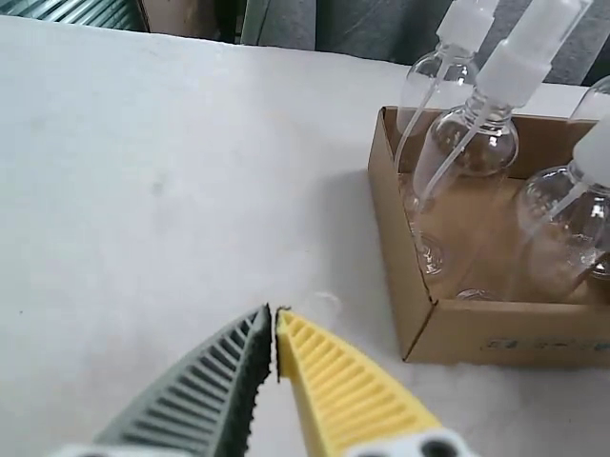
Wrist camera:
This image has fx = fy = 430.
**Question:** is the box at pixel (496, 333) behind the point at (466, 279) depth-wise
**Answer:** No

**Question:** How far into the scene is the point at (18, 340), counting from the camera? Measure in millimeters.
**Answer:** 201 millimeters

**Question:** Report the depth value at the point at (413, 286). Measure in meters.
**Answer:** 0.192 meters

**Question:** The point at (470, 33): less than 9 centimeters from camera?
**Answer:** No

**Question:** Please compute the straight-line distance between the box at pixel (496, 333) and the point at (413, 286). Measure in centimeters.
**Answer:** 4.1 centimeters

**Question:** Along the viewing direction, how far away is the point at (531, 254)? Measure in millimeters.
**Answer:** 181 millimeters

